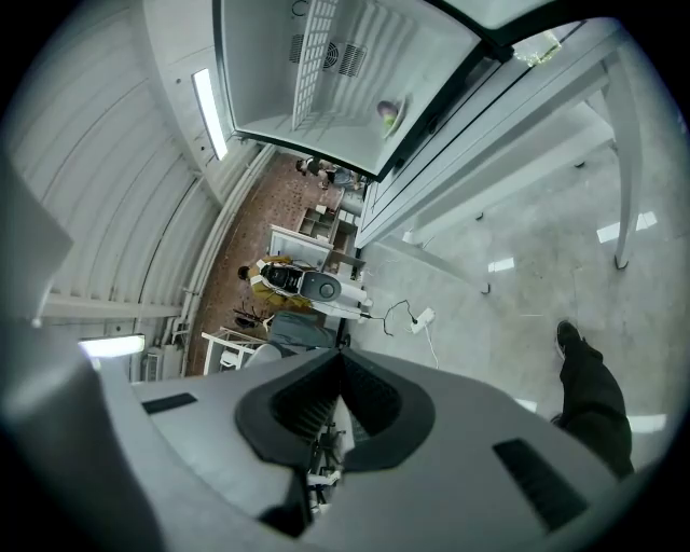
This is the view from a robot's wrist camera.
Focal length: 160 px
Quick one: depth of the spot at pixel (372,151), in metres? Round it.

The range from the camera to the spot at pixel (372,151) is 0.40 m.

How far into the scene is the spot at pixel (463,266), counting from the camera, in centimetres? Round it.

From the lens, the spot at pixel (463,266) is about 94 cm away.

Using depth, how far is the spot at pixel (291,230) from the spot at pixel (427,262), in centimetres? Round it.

The actual distance between the spot at pixel (291,230) and the spot at pixel (427,262) is close to 283 cm.

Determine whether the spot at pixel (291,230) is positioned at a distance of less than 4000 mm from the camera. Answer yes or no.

yes

